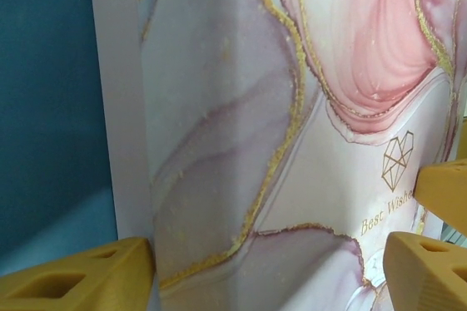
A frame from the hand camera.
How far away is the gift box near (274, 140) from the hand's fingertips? ~4.6 cm
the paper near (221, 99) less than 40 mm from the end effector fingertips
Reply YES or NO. NO
